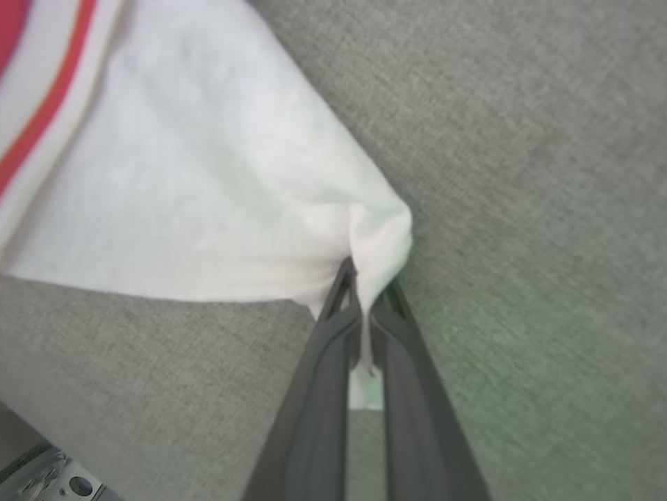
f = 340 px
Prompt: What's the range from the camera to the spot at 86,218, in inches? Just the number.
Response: 4.0

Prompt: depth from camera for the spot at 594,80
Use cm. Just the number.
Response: 7.5

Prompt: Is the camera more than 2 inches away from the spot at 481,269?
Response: yes

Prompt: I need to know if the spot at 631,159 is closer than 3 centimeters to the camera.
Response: no

